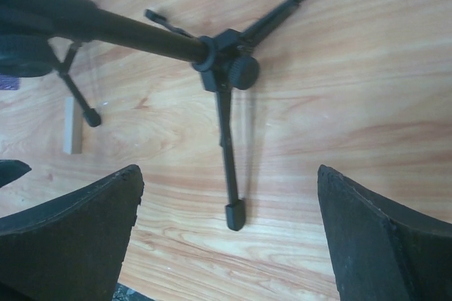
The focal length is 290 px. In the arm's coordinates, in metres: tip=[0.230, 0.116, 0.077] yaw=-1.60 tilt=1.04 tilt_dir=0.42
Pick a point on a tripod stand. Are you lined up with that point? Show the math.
Tripod stand: pixel (36, 15)
Going straight down, the gripper lands at: (287, 163)
Gap right in the picture ≈ -0.028 m
Gap up in the picture ≈ 0.063 m
Picture right, in the arm's axes = (cos(yaw), sin(yaw)) = (cos(-1.60), sin(-1.60)) = (-0.029, -1.000)
Picture up, in the arm's axes = (-sin(yaw), cos(yaw)) = (1.000, -0.029)
Move = gap right · picture right + gap up · picture up = -0.028 · (-0.029, -1.000) + 0.063 · (1.000, -0.029) = (0.064, 0.026) m
New position = tip + move = (0.230, 0.116) + (0.064, 0.026) = (0.294, 0.142) m
Distance to move = √(0.064² + 0.026²) = 0.069 m
Lined up (within 0.02 m)? 0.069 ≥ 0.02, so no
